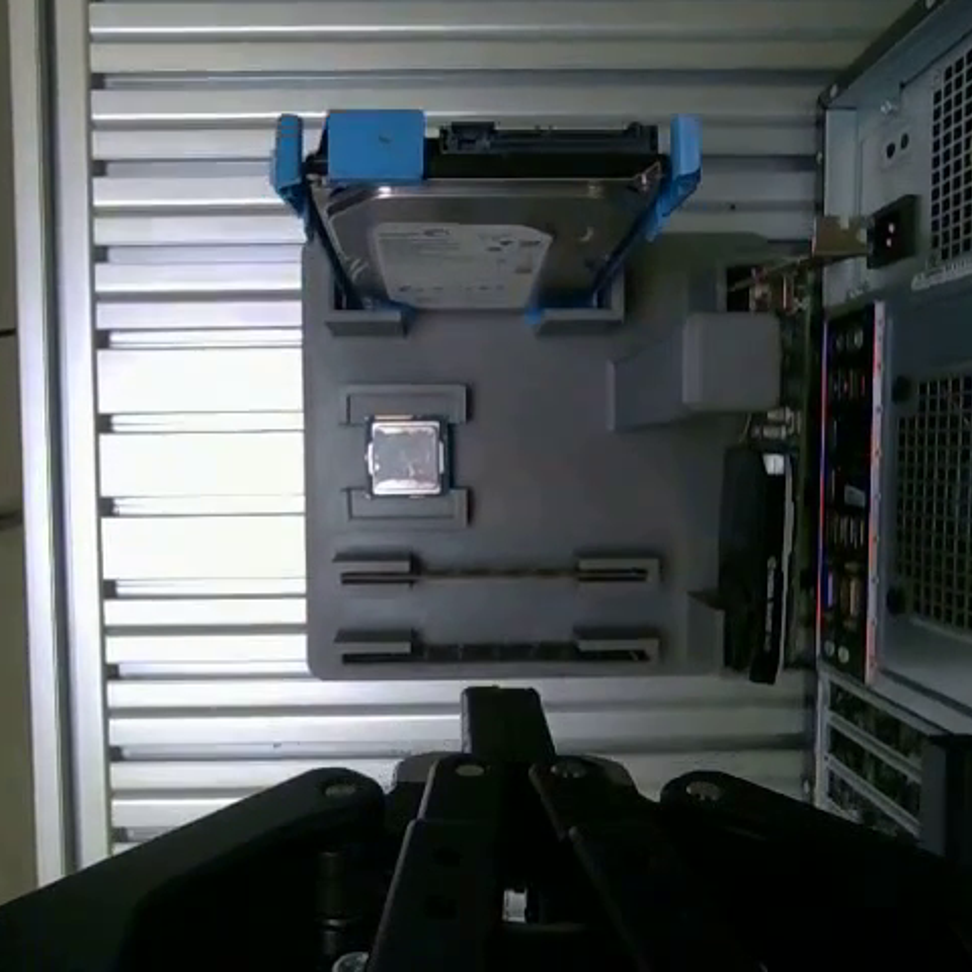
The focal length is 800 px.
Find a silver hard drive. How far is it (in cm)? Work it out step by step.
Pixel: (474, 244)
Edge pixels: (293, 207), (667, 216)
Span in the image = sqrt((667 - 293)^2 + (216 - 207)^2) = 374 px
Actual span: about 11.2 cm
Depth = focal length * actual span / span in the image = 800 * 11.2 / 374 = 24.0 cm
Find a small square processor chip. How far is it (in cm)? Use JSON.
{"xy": [408, 458], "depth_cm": 35.7}
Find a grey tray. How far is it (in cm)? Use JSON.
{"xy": [505, 406], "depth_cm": 36.7}
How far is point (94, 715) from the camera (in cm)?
37.7
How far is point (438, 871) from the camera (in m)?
0.085
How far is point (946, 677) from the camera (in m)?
0.278
